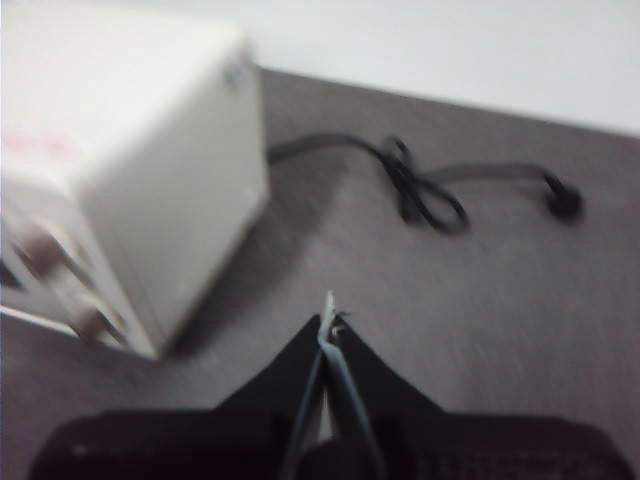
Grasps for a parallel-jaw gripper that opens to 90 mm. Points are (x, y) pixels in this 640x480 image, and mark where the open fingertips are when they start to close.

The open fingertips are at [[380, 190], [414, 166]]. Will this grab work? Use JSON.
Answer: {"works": true}

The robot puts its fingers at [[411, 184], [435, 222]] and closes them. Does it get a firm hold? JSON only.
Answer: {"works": false, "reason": "finger_hits_object"}

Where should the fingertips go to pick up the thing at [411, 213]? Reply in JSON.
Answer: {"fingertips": [[378, 192], [421, 175]]}

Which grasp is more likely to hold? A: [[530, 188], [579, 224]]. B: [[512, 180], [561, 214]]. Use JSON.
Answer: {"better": "A", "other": "finger_hits_object"}

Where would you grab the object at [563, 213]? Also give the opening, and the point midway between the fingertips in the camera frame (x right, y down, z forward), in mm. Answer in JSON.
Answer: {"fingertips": [[523, 183], [589, 229]], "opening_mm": 88, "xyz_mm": [250, -37, 499]}

